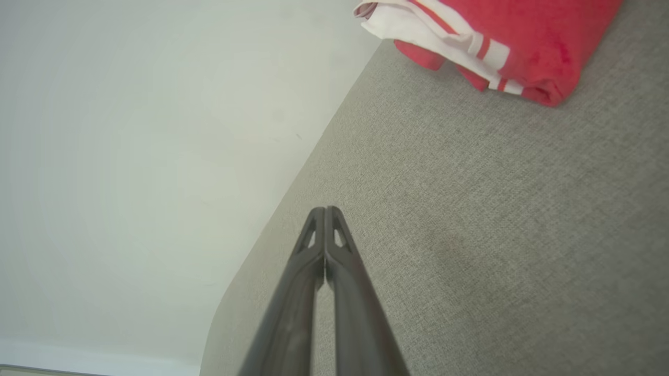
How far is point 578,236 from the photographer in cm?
10.7

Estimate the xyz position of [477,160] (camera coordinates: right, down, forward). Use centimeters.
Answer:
(8.9, -2.9, 16.0)

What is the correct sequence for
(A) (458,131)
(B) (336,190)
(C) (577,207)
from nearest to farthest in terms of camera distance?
(C) (577,207) < (A) (458,131) < (B) (336,190)

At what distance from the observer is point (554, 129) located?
0.129 m

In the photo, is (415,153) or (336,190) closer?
(415,153)

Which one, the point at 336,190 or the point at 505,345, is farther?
the point at 336,190

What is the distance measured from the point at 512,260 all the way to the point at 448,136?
0.334 ft

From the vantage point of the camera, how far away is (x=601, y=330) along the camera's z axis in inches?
3.61

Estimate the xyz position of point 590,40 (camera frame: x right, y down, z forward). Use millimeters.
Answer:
(123, -80, 117)

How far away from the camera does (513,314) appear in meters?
0.117

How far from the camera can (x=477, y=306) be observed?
13.0cm

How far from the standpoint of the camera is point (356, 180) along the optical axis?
0.925 ft

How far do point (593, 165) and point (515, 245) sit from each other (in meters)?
0.048

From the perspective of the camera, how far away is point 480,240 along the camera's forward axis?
0.141 meters

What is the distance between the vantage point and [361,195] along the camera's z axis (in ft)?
0.858

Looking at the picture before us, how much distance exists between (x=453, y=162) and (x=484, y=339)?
0.109 meters

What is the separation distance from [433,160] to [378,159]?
74 millimetres

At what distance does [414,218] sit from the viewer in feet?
0.615

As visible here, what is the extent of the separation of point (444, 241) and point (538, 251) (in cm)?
4.9

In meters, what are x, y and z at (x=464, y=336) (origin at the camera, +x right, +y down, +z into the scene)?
(0.066, 0.067, 0.131)

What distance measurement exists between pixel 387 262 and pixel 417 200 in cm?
5.2

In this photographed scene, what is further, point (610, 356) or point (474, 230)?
point (474, 230)

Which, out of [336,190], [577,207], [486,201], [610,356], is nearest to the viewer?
[610,356]
